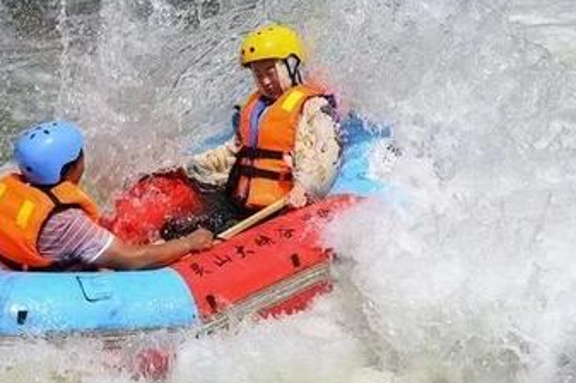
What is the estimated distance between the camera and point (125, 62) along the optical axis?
27.8 ft

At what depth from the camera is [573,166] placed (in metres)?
7.54

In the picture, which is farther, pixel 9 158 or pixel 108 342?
pixel 9 158

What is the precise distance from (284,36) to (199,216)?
1.11 meters

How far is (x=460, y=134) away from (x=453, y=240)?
0.98 m

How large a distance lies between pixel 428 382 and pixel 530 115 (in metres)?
2.54

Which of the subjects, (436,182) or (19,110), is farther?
(19,110)

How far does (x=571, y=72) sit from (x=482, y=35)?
1.88 m

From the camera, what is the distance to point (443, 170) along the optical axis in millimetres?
6927

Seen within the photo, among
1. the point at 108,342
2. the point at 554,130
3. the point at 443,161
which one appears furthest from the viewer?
the point at 554,130

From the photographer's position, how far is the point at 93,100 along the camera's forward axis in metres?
8.14

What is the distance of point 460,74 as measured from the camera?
7763 mm

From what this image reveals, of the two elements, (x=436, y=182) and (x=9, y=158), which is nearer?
(x=436, y=182)

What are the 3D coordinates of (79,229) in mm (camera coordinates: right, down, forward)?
(-1003, 185, 5974)

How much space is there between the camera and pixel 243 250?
626cm

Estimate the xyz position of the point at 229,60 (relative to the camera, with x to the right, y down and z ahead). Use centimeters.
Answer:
(-42, -94, 895)

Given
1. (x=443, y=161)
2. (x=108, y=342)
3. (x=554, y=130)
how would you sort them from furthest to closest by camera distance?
(x=554, y=130) > (x=443, y=161) > (x=108, y=342)

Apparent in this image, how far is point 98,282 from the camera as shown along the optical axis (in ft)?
19.3

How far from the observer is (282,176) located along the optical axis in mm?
6814

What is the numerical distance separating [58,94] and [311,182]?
3.41 meters

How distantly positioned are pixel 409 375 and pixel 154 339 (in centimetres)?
123

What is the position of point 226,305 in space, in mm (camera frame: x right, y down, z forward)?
(-298, 550, 6043)

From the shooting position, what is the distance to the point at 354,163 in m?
6.97
